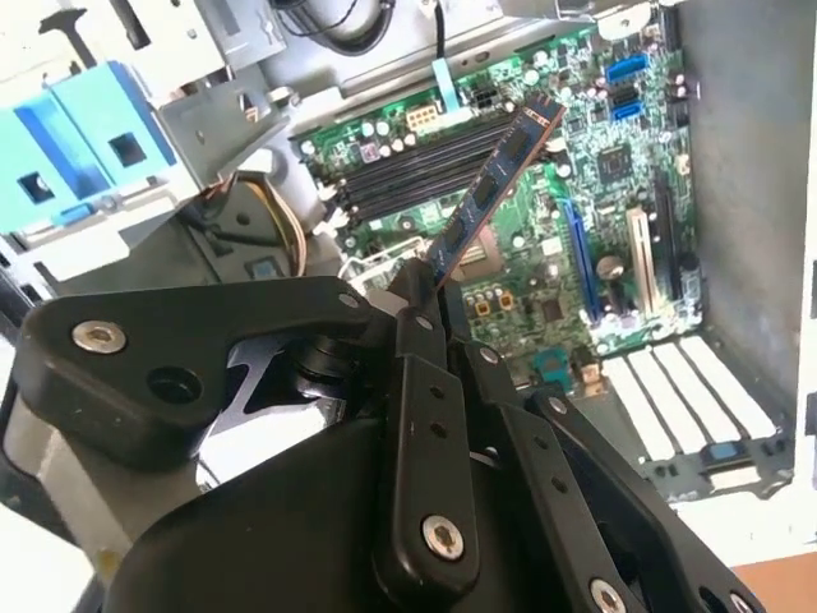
open gripper how much for the square CPU chip seen at (x=614, y=160) in m?
0.022

Find the distance between the square CPU chip seen at (x=614, y=160) and the camera. Report lengths in m.
0.335

